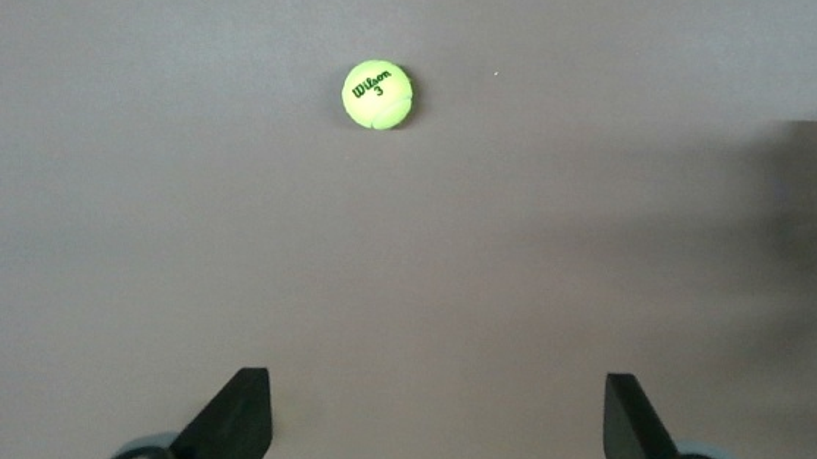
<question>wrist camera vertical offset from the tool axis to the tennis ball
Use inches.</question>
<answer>up 4.8</answer>
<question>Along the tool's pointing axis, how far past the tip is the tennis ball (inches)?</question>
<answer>15.4</answer>
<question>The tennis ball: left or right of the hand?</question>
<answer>left</answer>
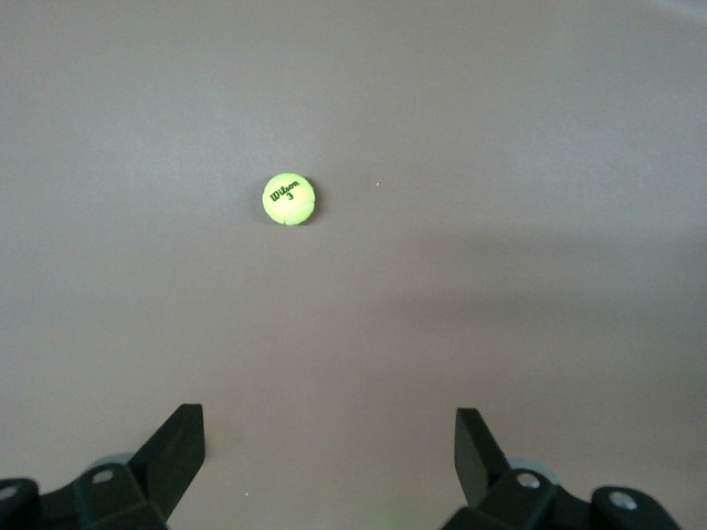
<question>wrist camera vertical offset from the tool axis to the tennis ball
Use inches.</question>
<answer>up 4.8</answer>
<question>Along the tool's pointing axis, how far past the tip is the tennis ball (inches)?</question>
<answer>15.6</answer>
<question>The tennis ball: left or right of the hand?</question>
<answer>left</answer>
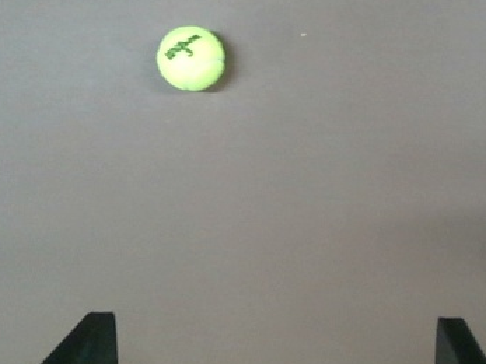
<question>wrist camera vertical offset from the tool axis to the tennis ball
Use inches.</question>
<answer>up 4.7</answer>
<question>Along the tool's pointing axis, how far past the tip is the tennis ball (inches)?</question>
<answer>15.8</answer>
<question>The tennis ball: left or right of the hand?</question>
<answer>left</answer>
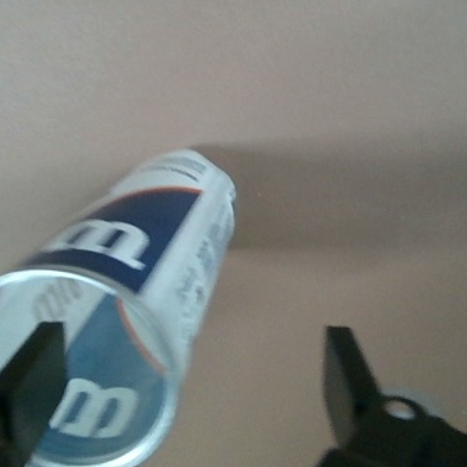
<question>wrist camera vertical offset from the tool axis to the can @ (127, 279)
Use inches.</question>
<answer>up 1.0</answer>
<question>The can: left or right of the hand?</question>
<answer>left</answer>
